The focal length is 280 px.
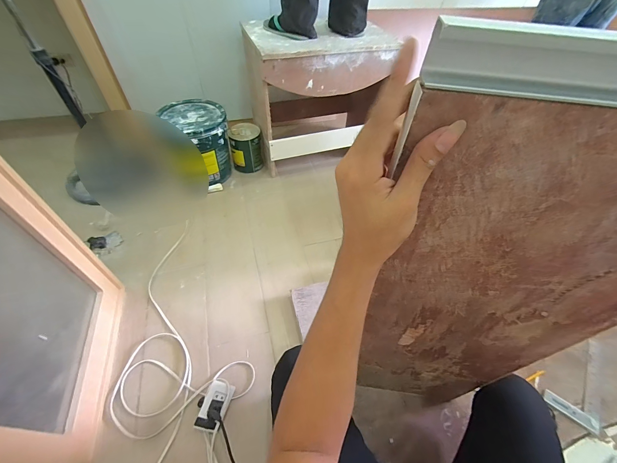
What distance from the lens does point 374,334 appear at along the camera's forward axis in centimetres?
52.3

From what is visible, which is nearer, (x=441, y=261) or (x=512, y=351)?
(x=441, y=261)

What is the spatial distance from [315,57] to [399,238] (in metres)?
1.106

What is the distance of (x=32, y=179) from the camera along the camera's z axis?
56.12 inches

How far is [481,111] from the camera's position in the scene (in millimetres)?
200

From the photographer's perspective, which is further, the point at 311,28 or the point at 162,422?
the point at 311,28

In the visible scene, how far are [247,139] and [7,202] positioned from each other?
0.958 metres

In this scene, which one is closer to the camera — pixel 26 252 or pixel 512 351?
pixel 512 351

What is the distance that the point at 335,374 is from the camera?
0.281 metres

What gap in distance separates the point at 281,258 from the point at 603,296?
36.56 inches

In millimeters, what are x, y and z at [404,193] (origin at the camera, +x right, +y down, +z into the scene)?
(77, -30, 222)

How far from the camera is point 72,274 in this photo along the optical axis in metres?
0.799

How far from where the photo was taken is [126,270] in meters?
1.084

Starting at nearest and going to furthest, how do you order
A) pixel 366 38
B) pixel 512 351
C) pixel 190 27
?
1. pixel 512 351
2. pixel 366 38
3. pixel 190 27

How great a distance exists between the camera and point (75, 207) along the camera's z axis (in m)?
1.271

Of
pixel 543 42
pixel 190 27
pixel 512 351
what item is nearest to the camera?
pixel 543 42

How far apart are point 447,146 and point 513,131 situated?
4.8 centimetres

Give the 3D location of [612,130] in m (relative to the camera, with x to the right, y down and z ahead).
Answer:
(0.218, -0.073, 0.199)

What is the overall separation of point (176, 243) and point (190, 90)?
3.067 ft

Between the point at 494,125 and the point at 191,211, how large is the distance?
1310 mm

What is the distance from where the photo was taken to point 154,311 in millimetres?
993

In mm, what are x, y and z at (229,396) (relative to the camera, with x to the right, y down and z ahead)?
(-228, 476, 798)

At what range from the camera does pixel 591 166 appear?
0.220 metres
